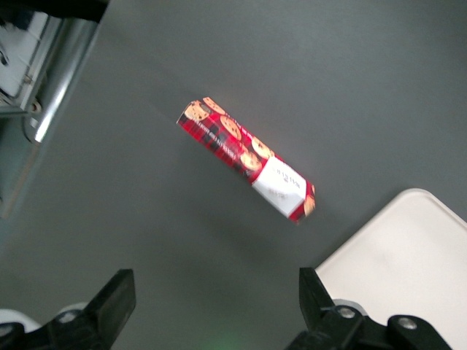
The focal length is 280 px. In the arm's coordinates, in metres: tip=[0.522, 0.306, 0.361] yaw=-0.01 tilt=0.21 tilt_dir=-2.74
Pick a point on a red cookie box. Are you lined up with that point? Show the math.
Red cookie box: pixel (246, 157)
Where the gripper would land: (261, 169)
Error right in the image ≈ -0.021 m
Error up in the image ≈ 0.017 m
Image right, in the arm's axes = (cos(yaw), sin(yaw)) = (cos(-0.01), sin(-0.01)) = (1.000, -0.010)
Image up, in the arm's axes = (-sin(yaw), cos(yaw)) = (0.010, 1.000)
Move = error right × image right + error up × image up = -0.021 × (1.000, -0.010) + 0.017 × (0.010, 1.000) = (-0.021, 0.017) m
Goal = tip + move = (0.522, 0.306) + (-0.021, 0.017) = (0.501, 0.323) m
Distance to move = √((-0.021)² + 0.017²) = 0.027 m
Lined up (within 0.02 m)? 0.027 ≥ 0.02, so no
